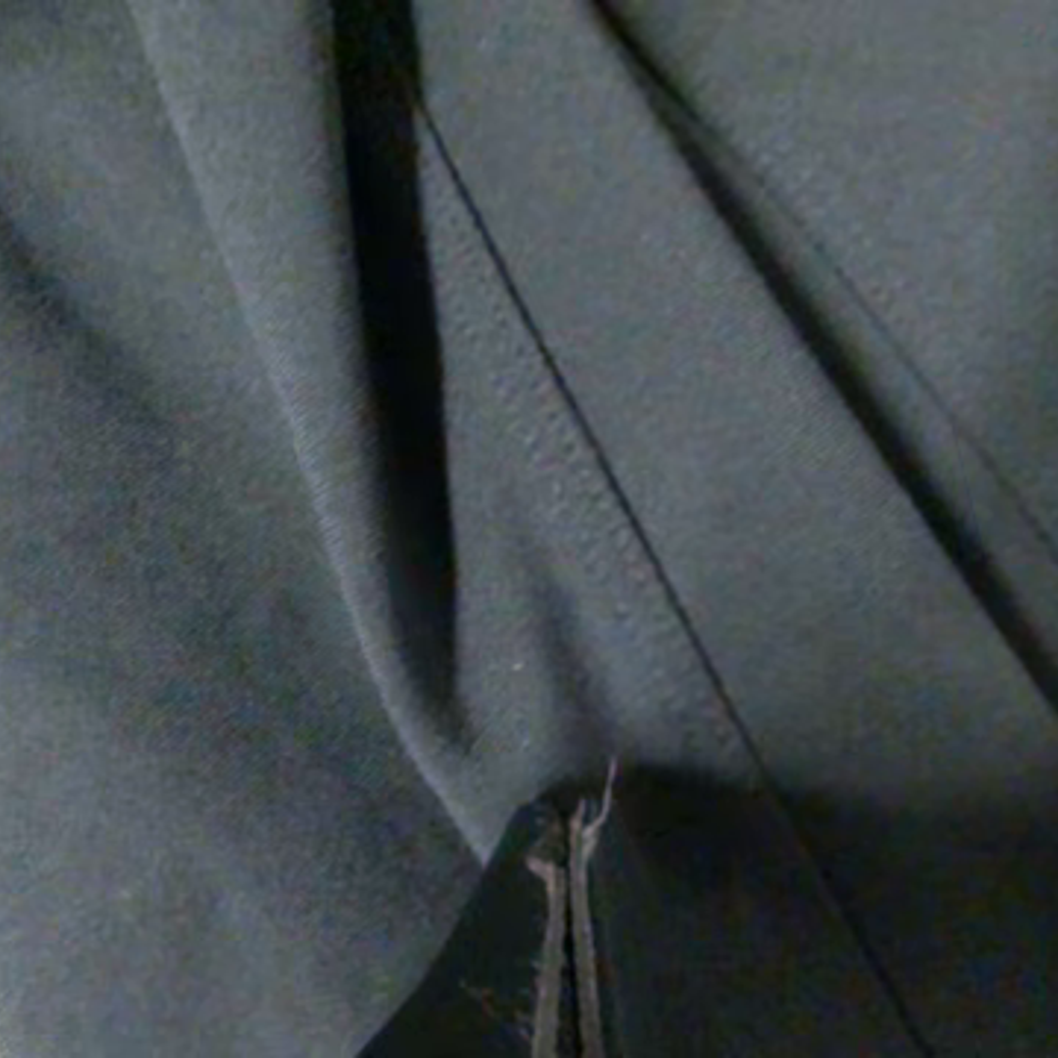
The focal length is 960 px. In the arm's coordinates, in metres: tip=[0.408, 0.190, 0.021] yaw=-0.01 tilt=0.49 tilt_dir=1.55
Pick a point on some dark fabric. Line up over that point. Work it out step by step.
Dark fabric: at (462, 398)
Where the gripper would land: (565, 835)
Offset right in the picture ≈ -0.013 m
Offset up in the picture ≈ 0.051 m
Picture right, in the arm's axes = (cos(yaw), sin(yaw)) = (cos(-0.01), sin(-0.01)) = (1.000, -0.010)
Picture up, in the arm's axes = (-sin(yaw), cos(yaw)) = (0.010, 1.000)
Move = offset right * picture right + offset up * picture up = -0.013 * (1.000, -0.010) + 0.051 * (0.010, 1.000) = (-0.012, 0.051) m
Goal = tip + move = (0.408, 0.190) + (-0.012, 0.051) = (0.396, 0.241) m
Length of the move = sqrt((-0.012)^2 + 0.051^2) = 0.052 m
Lined up before the move (within 0.02 m)? 0.052 >= 0.02, so no
